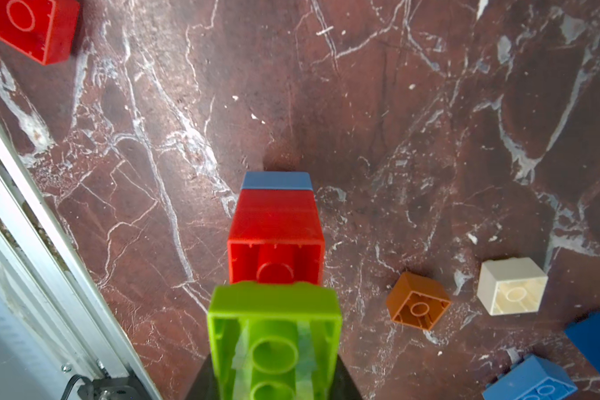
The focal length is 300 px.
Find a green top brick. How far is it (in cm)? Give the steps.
Position in the image: (274, 326)
Edges: (215, 374), (333, 374)
Size in the image = 333 − 215 = 118 px
Physical size ≈ 3.1 cm
Depth = focal length × physical size ÷ size in the image = 300 × 3.1 ÷ 118 = 7.9 cm
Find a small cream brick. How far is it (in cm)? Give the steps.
Position in the image: (512, 280)
Edges: (510, 259), (514, 313)
Size in the image = √((514 − 510)² + (313 − 259)²) = 54 px
Physical size ≈ 3.7 cm
Depth = focal length × physical size ÷ size in the image = 300 × 3.7 ÷ 54 = 20.6 cm
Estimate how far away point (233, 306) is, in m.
0.072
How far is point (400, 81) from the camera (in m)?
0.171
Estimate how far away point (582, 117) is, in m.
0.174
